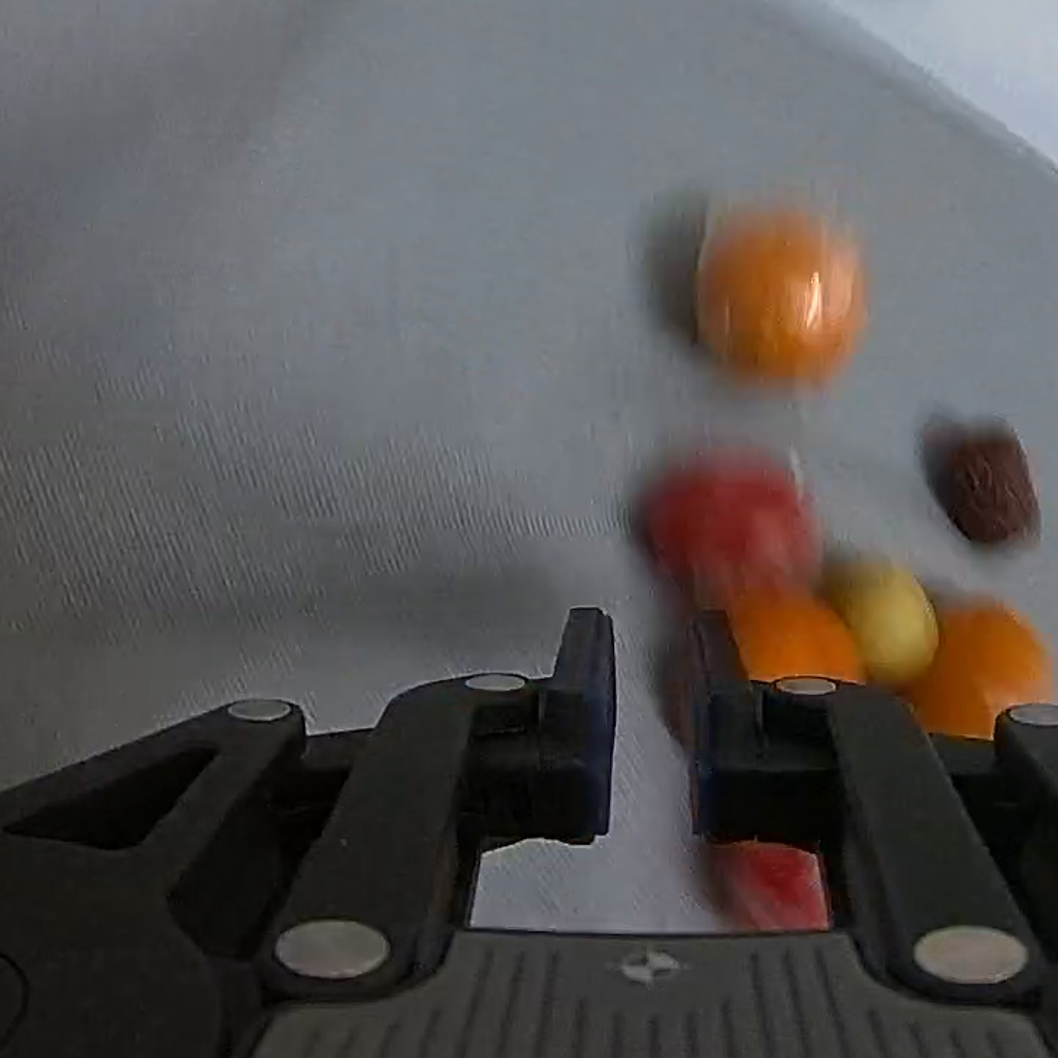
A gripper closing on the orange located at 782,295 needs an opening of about 0.04 metres.
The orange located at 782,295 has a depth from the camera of 0.23 metres.
